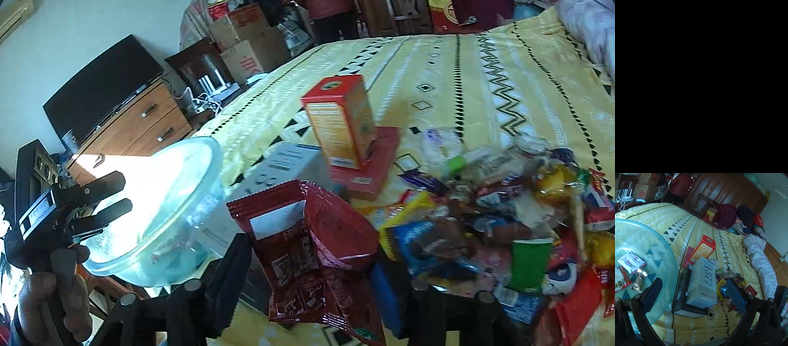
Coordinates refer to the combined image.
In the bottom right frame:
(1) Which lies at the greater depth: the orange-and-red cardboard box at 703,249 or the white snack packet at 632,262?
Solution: The orange-and-red cardboard box is deeper.
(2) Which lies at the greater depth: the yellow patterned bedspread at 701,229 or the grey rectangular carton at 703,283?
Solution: The yellow patterned bedspread is deeper.
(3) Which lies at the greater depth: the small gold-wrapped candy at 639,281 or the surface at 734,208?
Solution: The surface at 734,208 is deeper.
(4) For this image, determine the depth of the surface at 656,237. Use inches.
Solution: Maybe 9.2 inches.
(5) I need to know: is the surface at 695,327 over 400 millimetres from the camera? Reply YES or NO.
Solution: NO
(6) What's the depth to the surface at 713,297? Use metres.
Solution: Roughly 0.196 metres from the viewpoint.
